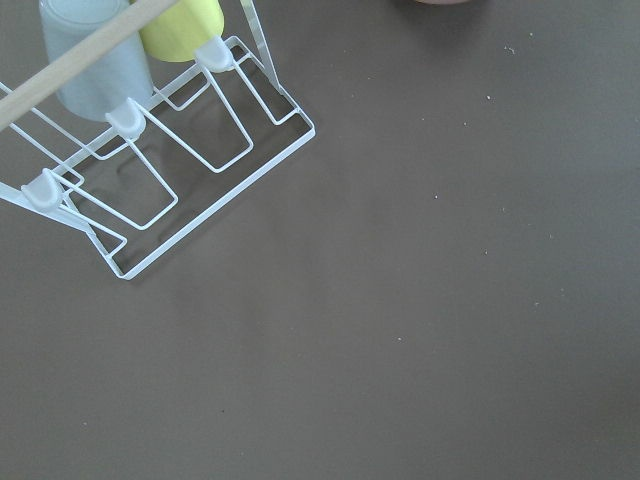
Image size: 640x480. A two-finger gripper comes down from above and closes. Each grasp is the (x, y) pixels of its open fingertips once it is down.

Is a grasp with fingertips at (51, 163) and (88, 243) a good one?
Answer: Yes

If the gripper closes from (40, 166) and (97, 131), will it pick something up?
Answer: No

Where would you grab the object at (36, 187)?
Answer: [[41, 222], [95, 184]]

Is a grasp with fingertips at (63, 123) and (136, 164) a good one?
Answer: No

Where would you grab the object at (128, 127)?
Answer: [[121, 168], [173, 103]]

